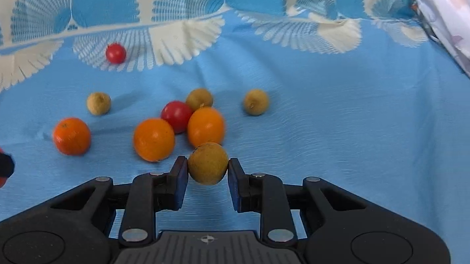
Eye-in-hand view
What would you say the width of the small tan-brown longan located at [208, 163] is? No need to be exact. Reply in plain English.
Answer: To fit around the small tan-brown longan located at [208, 163], the fingers should spread 1 inch.
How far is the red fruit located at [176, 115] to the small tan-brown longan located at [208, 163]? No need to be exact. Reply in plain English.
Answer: The vector from the red fruit to the small tan-brown longan located at [208, 163] has a length of 4 inches.
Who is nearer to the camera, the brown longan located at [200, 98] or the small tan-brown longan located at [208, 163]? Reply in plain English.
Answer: Looking at the brown longan located at [200, 98] and the small tan-brown longan located at [208, 163], what sits nearer the lens is the small tan-brown longan.
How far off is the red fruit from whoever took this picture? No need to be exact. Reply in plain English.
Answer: By my estimate, the red fruit is 9 inches from the camera.
